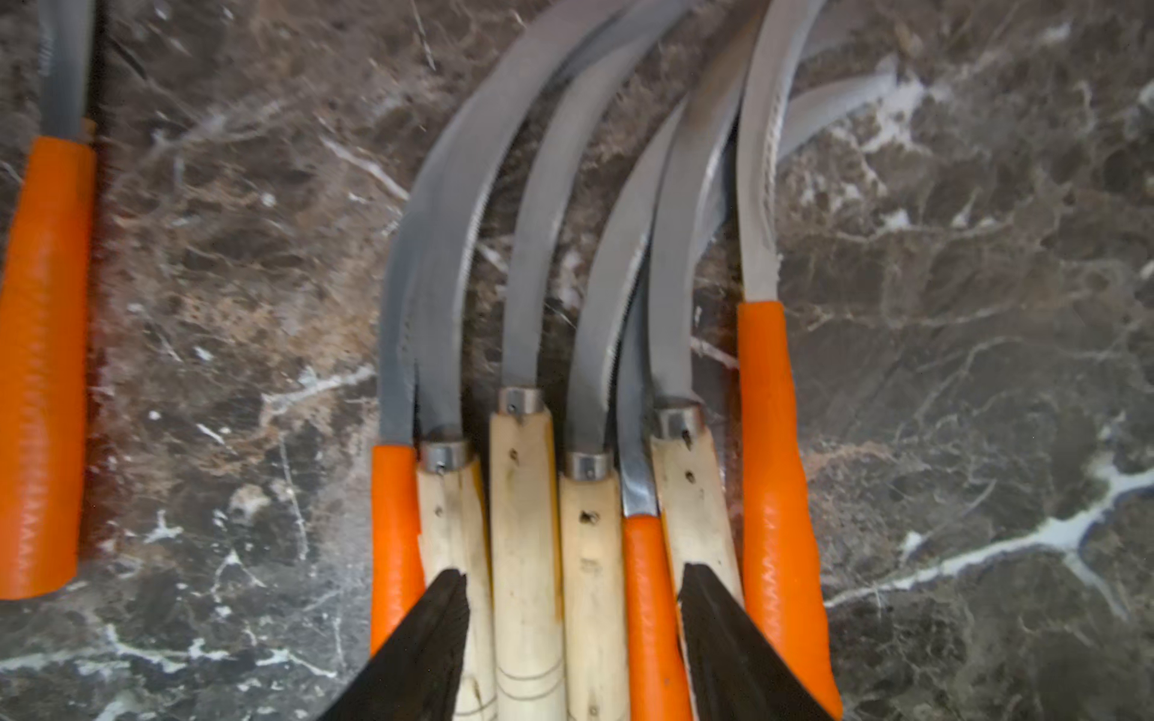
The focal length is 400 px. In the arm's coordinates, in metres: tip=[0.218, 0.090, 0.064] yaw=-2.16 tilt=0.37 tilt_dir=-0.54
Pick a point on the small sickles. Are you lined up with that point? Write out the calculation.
Small sickles: at (523, 530)
Going straight down, the gripper lands at: (579, 515)
Error right in the picture ≈ -0.018 m
Error up in the picture ≈ -0.004 m
Picture right, in the arm's axes = (cos(yaw), sin(yaw)) = (cos(-2.16), sin(-2.16)) = (-0.556, -0.831)
Picture up, in the arm's axes = (-sin(yaw), cos(yaw)) = (0.831, -0.556)
Move = error right * picture right + error up * picture up = -0.018 * (-0.556, -0.831) + (-0.004) * (0.831, -0.556) = (0.007, 0.017) m
New position = tip + move = (0.218, 0.090) + (0.007, 0.017) = (0.225, 0.107) m
Distance to move = sqrt(0.007^2 + 0.017^2) = 0.018 m
Lined up (within 0.02 m)? 0.018 < 0.02, so yes
